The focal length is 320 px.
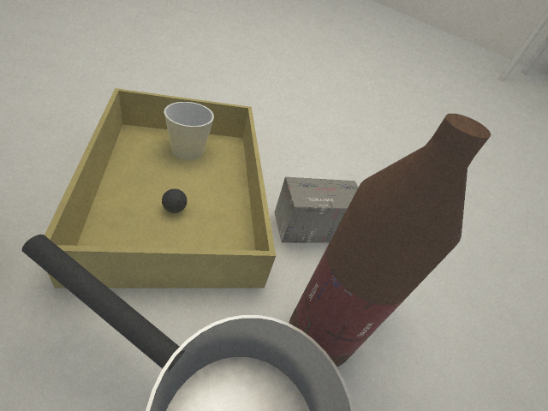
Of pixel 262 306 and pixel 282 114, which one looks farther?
pixel 282 114

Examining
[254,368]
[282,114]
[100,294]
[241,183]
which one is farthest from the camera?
[282,114]

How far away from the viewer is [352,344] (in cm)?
34.2

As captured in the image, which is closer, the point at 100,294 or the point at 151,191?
the point at 100,294

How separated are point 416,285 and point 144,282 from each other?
0.314 meters

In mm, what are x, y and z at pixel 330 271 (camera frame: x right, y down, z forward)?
(53, 62, 301)

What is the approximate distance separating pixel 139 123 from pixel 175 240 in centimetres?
30.9

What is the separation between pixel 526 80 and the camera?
1688mm

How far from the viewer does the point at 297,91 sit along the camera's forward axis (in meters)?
0.957

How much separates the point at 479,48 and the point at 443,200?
2.375 metres

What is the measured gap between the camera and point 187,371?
32.9 cm

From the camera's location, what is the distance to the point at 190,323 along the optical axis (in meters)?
0.393

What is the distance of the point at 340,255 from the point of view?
0.283m

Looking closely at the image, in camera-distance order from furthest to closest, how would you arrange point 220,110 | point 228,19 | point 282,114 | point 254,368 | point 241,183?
point 228,19, point 282,114, point 220,110, point 241,183, point 254,368

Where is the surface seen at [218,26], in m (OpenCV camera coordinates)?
(-0.211, -0.683, 1.228)

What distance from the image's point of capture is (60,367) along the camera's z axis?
13.04 inches

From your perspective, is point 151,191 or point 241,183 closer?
point 151,191

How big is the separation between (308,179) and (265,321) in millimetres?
260

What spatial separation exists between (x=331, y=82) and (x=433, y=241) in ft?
3.101

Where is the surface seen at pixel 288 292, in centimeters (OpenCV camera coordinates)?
(2.0, 12.3, 45.4)

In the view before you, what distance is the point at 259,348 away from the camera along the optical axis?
1.172ft

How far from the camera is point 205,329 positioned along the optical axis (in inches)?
11.65

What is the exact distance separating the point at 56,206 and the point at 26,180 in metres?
0.078
